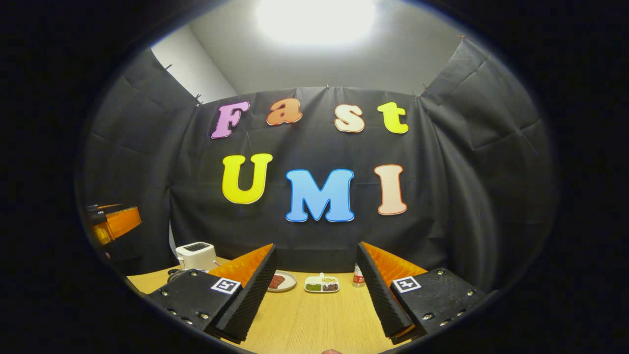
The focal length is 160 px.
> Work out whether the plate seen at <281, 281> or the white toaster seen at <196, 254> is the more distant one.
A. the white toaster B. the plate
B. the plate
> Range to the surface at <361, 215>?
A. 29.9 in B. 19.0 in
A. 29.9 in
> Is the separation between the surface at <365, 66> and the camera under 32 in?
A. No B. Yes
A. No
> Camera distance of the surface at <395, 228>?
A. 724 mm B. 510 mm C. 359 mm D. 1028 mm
A. 724 mm
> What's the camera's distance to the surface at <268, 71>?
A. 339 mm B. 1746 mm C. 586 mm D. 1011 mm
B. 1746 mm
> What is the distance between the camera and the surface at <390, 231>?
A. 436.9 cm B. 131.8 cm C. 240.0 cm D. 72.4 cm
D. 72.4 cm
